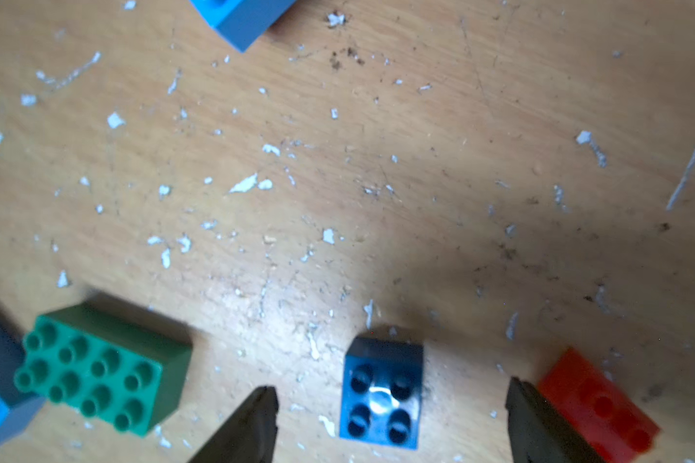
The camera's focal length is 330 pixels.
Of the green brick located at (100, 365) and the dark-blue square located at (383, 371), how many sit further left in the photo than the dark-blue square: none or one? one
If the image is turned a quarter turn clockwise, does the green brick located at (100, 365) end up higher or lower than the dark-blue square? higher
